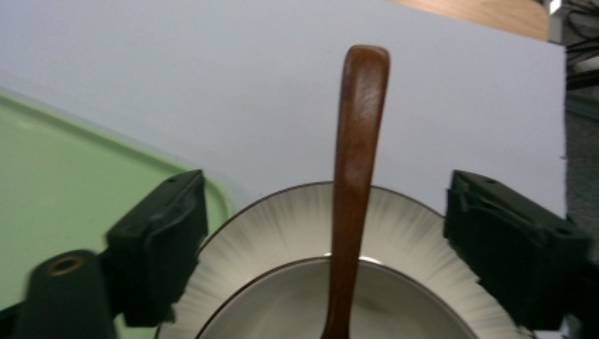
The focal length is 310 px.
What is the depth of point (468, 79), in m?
0.26
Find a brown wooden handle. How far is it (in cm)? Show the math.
Location: (366, 60)
Edges: (333, 190), (368, 195)
Size in pixels = sqrt((368 - 333)^2 + (195 - 190)^2) = 35 px
Real size: about 1.2 cm
Distance = focal length * real size / size in pixels = 310 * 1.2 / 35 = 10.6 cm
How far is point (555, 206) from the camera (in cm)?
21.0
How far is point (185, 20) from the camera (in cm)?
28.3
